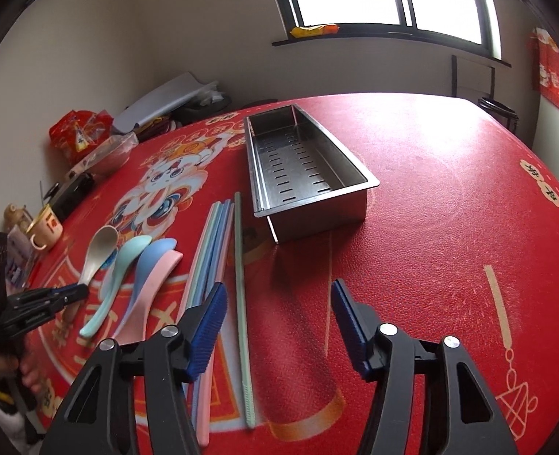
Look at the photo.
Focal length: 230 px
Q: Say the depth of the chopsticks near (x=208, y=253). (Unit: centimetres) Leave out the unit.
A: 19.6
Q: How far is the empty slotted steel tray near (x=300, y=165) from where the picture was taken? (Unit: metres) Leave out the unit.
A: 0.275
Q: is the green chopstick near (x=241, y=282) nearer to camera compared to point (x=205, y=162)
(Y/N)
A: Y
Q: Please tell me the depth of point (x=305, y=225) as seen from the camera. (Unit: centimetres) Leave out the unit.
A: 18.1
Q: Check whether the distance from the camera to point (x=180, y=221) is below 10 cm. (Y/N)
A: N
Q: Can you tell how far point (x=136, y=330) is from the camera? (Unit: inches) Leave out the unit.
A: 5.7
